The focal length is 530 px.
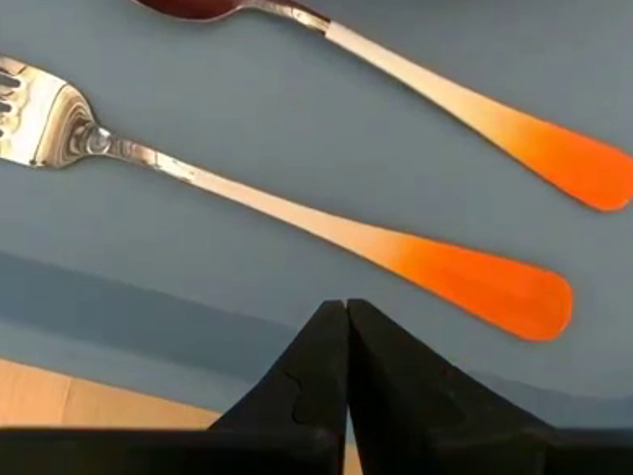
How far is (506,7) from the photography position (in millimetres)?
154

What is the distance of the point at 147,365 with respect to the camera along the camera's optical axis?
0.432ft

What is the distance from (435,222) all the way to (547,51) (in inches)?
2.36

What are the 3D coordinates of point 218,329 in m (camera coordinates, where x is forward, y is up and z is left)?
(0.145, -0.025, 0.027)

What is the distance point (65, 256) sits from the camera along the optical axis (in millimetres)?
145

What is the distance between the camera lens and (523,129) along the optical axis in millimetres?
153

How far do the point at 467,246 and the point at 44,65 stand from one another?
0.429 feet

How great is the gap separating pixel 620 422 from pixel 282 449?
0.521 feet

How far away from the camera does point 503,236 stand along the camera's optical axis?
0.157 meters

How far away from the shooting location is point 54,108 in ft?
0.464

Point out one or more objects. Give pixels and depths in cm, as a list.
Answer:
- fork (215,184): 14.6 cm
- spoon (417,75): 14.9 cm

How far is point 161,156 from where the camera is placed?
0.476ft

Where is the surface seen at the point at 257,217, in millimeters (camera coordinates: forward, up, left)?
(149, 6, 17)

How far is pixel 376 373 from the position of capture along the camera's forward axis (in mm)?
76

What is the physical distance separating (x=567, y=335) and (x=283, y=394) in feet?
0.404
